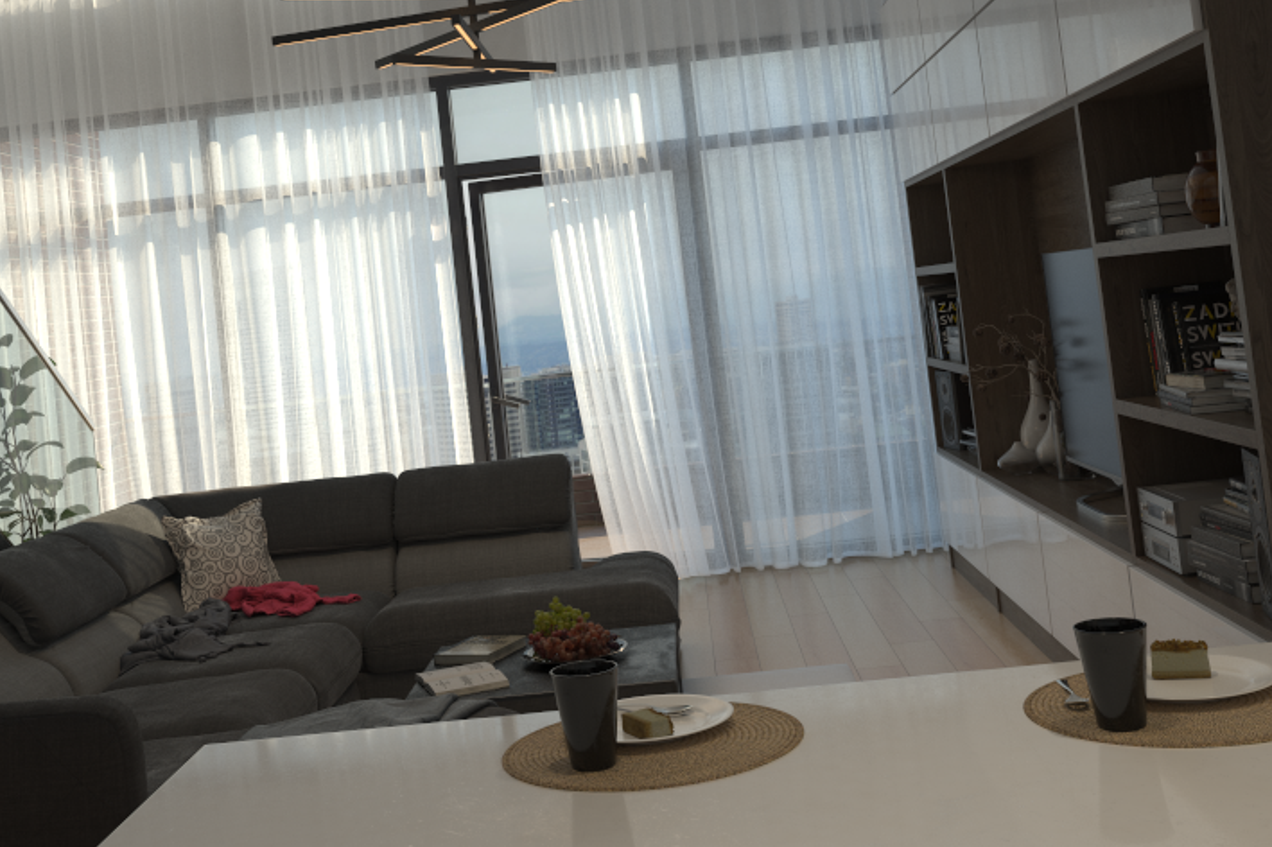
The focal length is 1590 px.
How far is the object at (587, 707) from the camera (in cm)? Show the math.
Edge pixels: (581, 660), (603, 769)
Real span ≈ 10.8 cm
Apparent span = √((603 - 581)² + (769 - 660)²) = 111 px
Distance from the camera = focal length × real span / apparent span = 1590 × 10.8 / 111 = 154.7 cm
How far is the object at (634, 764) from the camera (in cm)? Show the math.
Edge pixels: (503, 768), (803, 734)
Real span ≈ 30.2 cm
Apparent span = √((803 - 503)² + (768 - 734)²) = 302 px
Distance from the camera = focal length × real span / apparent span = 1590 × 30.2 / 302 = 159.0 cm
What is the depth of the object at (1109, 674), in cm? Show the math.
Edge pixels: (1108, 617), (1113, 731)
Real span ≈ 10.7 cm
Apparent span = √((1113 - 1108)² + (731 - 617)²) = 114 px
Distance from the camera = focal length × real span / apparent span = 1590 × 10.7 / 114 = 149.2 cm
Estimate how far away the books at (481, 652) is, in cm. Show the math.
Edge pixels: (435, 653), (525, 646)
Real span ≈ 25.7 cm
Apparent span = √((525 - 435)² + (653 - 646)²) = 90 px
Distance from the camera = focal length × real span / apparent span = 1590 × 25.7 / 90 = 454.0 cm
